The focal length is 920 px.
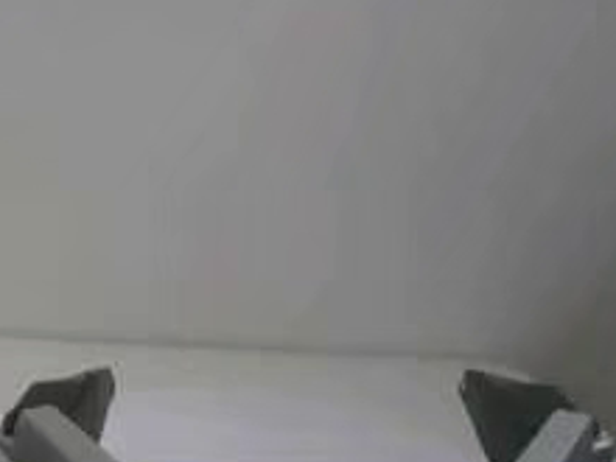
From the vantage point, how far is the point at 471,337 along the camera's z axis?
0.787 meters

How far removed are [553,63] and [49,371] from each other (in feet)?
1.519

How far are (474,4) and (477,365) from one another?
29.3cm

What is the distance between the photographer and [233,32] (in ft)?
2.338

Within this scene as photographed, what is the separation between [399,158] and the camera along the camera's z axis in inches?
29.51

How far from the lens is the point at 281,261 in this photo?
2.468 ft

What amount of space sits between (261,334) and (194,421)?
174 millimetres

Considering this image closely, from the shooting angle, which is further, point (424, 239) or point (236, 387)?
point (424, 239)

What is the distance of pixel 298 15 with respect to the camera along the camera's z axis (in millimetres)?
717

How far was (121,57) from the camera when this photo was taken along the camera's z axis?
70.5 centimetres

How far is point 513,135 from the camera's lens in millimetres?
759

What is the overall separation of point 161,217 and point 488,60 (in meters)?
0.293

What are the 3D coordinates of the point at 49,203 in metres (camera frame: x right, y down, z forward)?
(-0.207, -0.023, 0.719)

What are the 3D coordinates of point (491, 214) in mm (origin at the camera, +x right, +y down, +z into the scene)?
(150, -15, 769)

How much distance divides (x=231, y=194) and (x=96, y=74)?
0.143 m

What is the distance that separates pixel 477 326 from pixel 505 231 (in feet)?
0.274

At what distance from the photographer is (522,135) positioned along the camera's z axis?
76.0 centimetres

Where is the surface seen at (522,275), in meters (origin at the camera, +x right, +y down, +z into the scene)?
(0.178, 0.036, 0.783)

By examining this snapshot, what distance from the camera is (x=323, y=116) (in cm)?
73.4
